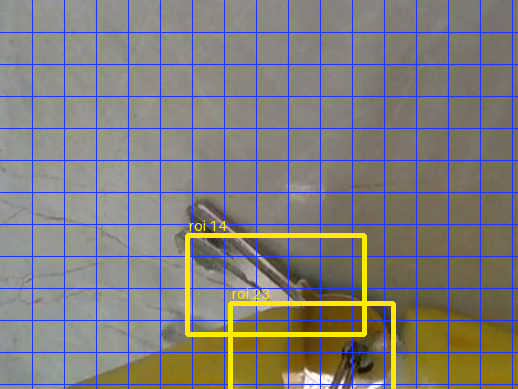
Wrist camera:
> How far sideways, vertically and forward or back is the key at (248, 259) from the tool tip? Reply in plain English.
Roughly 1.7 centimeters to the left, 0.7 centimeters up and 1.0 centimeters forward.
